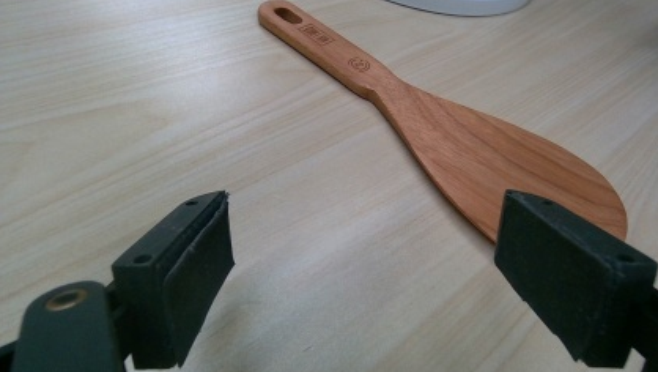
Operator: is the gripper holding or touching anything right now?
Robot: no, it's not holding anything
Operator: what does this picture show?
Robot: a wooden spatula or paddle lies on a light wood-grain surface, with two dark gripper fingers in the foreground.
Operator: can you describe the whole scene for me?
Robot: two dark gripper fingers are spread open at the lower left and lower right, above a pale wood-grain surface. a reddish-brown wooden spatula with a hole in its handle lies toward the upper right, its wide end partly behind the right finger. the edge of something whitish or grey peeks in at the top.
Operator: If you stretched a string from the paddle at pixel (438, 126) straight to pixel (425, 74), how long would it be?
Robot: about 49 millimeters
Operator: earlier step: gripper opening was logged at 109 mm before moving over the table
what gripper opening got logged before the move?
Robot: the gripper opening was logged at 109 mm.
